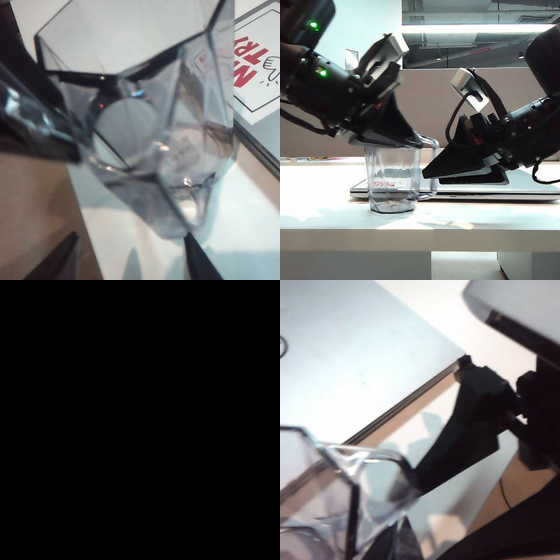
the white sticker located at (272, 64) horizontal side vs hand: right
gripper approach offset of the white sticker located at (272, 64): 12 centimeters
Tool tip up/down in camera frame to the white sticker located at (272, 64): up
